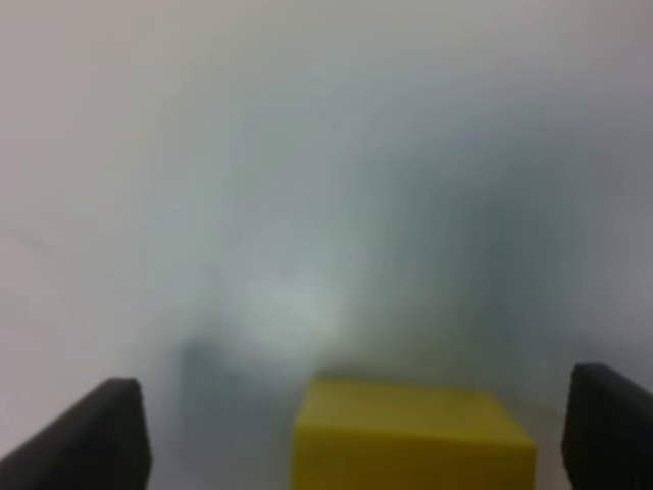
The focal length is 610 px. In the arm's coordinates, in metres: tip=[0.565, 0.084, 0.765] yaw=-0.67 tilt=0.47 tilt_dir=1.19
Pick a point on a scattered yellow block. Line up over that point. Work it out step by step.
Scattered yellow block: at (412, 440)
Spot straight below the gripper: (348, 406)
Gap right in the picture ≈ 0.012 m
Gap up in the picture ≈ -0.003 m
Picture right, in the arm's axes = (cos(yaw), sin(yaw)) = (cos(-0.67), sin(-0.67)) = (0.784, -0.621)
Picture up, in the arm's axes = (-sin(yaw), cos(yaw)) = (0.621, 0.784)
Move = gap right · picture right + gap up · picture up = 0.012 · (0.784, -0.621) + (-0.003) · (0.621, 0.784) = (0.008, -0.010) m
Goal = tip + move = (0.565, 0.084) + (0.008, -0.010) = (0.573, 0.074) m
Distance to move = √(0.008² + (-0.010)²) = 0.013 m
Lined up before moving (within 0.02 m)? 0.013 < 0.02, so yes
